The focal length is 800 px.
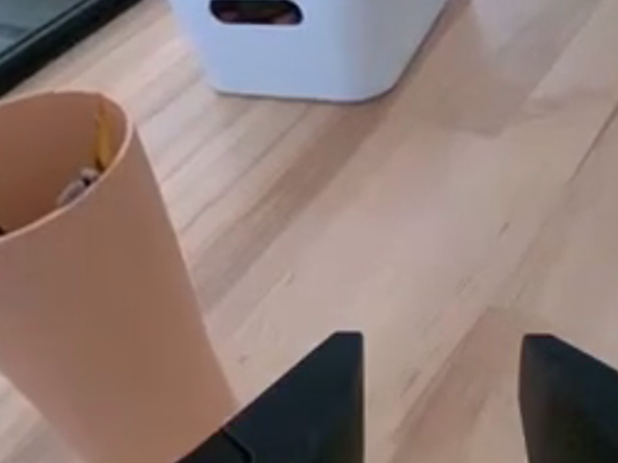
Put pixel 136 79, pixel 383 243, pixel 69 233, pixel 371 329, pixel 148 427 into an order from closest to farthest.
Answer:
pixel 69 233 → pixel 148 427 → pixel 371 329 → pixel 383 243 → pixel 136 79

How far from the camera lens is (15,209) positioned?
270 mm

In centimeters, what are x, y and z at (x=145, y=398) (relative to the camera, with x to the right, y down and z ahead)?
(-5.3, 5.4, 26.3)

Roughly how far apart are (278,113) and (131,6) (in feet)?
0.743

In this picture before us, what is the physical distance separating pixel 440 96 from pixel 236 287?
0.548 feet

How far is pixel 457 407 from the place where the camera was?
0.289m

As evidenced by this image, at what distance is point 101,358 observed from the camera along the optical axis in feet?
0.798

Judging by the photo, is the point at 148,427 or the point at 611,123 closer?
the point at 148,427

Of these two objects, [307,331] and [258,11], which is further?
[258,11]

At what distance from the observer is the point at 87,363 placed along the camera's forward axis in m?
0.242

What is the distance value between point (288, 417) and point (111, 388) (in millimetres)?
186

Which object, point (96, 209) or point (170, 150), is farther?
point (170, 150)

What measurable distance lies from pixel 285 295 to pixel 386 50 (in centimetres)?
16.2

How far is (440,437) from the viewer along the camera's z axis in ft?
0.921

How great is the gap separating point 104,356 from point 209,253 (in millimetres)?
146

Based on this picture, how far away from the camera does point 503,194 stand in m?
0.369

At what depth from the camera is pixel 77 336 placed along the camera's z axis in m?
0.234

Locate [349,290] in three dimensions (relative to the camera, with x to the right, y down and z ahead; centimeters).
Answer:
(1.8, 2.6, 34.6)

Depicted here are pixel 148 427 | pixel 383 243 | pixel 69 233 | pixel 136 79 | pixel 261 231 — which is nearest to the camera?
pixel 69 233

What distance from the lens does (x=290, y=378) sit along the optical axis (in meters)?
0.090

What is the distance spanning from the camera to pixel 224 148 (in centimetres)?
45.1

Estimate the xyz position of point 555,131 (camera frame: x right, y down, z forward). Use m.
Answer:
(0.126, -0.051, 0.398)

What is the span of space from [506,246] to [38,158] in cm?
19.3
